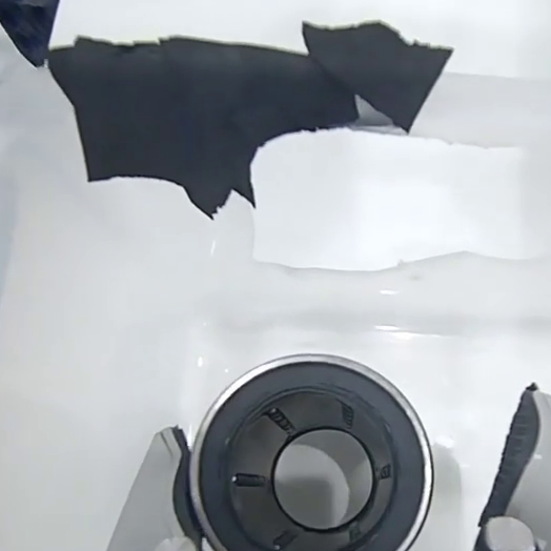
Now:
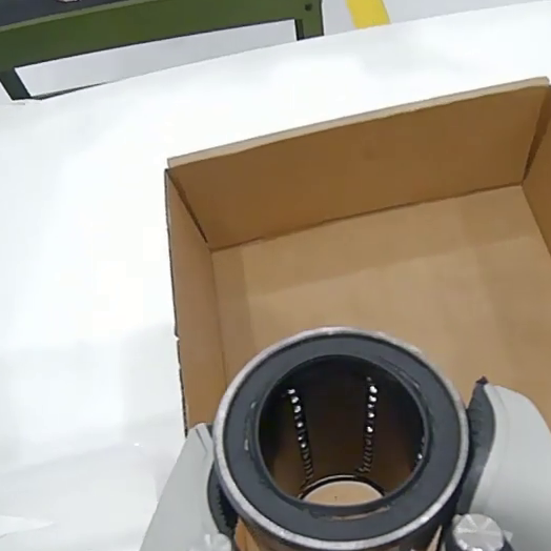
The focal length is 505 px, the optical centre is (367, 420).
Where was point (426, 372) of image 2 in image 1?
moved
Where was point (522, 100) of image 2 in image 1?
out of view
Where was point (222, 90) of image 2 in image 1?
out of view
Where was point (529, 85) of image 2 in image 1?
out of view
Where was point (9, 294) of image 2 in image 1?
out of view
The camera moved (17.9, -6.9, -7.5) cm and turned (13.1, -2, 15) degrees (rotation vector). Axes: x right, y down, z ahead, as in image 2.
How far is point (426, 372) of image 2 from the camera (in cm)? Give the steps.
In image 1: it moved, so can't triangulate
Estimated depth ~ 11.2 cm
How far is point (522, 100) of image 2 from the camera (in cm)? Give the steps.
In image 1: out of view, so can't triangulate
Estimated depth ~ 25.8 cm
